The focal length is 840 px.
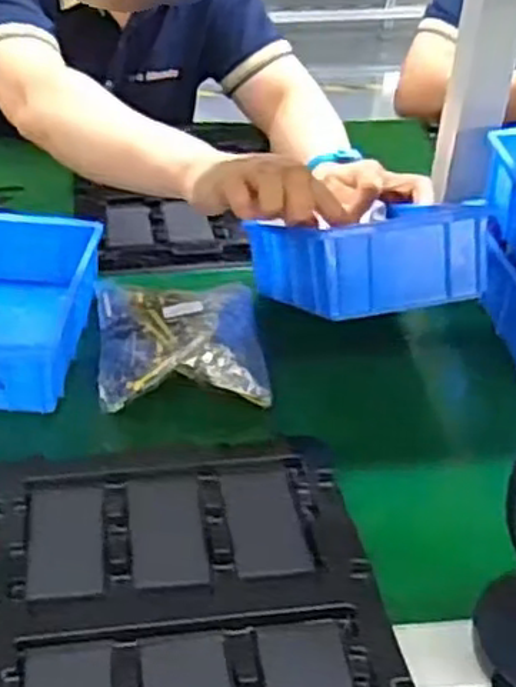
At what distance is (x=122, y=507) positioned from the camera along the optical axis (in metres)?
0.509

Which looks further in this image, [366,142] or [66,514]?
[366,142]

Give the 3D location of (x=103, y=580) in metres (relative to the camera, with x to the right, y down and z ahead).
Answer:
(-0.087, 0.133, 0.462)

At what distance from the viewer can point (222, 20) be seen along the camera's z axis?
104.7cm

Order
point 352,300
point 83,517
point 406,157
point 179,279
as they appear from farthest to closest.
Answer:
point 406,157
point 179,279
point 352,300
point 83,517

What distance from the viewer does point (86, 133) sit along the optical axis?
0.717 metres

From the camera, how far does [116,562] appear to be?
47.3 centimetres

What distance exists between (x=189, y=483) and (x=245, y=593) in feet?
0.299

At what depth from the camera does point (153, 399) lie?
61.9 centimetres

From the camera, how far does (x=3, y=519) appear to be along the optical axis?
1.635ft

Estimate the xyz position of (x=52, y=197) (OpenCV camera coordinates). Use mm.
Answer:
(-223, -156, 900)

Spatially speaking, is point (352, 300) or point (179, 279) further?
point (179, 279)

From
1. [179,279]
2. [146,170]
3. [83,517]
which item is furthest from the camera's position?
[179,279]

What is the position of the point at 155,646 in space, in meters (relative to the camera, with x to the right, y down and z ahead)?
(-0.054, 0.157, 0.428)

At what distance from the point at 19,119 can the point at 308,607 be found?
0.559m

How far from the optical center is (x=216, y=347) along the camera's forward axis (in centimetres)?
60.9

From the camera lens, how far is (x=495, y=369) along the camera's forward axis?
800 millimetres

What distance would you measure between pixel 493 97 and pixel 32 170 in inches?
20.40

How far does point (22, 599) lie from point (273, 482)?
0.171 metres

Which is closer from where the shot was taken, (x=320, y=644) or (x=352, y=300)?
(x=320, y=644)

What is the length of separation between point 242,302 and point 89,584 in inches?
11.99

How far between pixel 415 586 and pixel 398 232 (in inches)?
12.81

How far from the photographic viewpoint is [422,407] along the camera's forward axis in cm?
75.4
